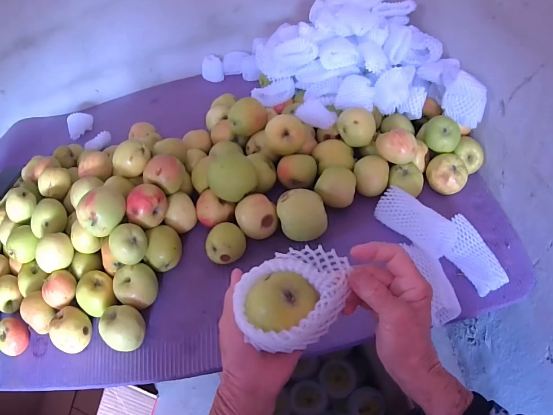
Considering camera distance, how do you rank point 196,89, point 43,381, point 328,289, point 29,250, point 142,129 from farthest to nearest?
point 196,89 → point 142,129 → point 29,250 → point 43,381 → point 328,289

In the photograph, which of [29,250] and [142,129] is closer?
[29,250]

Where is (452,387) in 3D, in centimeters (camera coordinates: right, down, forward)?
(15.1, 15.1, 24.1)

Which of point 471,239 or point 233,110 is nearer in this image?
point 471,239

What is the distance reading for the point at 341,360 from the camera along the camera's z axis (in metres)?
0.672

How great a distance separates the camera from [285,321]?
277mm

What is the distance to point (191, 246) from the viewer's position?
0.522 meters

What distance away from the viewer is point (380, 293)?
27.8cm

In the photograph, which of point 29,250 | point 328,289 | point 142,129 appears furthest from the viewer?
point 142,129

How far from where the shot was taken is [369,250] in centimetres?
29.6

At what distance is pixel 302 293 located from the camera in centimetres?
28.5

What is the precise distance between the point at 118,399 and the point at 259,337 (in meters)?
0.497

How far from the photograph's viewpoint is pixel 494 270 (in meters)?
0.414

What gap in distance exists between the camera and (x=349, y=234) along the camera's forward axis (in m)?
0.506

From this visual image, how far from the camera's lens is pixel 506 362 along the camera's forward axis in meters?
0.515

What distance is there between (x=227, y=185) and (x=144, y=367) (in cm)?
27.9

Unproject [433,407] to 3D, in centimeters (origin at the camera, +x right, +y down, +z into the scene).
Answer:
(13.8, 17.3, 24.5)

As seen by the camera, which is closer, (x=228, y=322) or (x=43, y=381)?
(x=228, y=322)

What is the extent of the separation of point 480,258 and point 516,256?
0.093m

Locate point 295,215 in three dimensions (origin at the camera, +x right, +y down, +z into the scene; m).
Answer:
(0.026, 0.012, 0.477)

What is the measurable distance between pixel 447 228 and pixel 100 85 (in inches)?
38.02

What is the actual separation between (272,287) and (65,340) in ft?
1.080

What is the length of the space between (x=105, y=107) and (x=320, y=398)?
968 mm
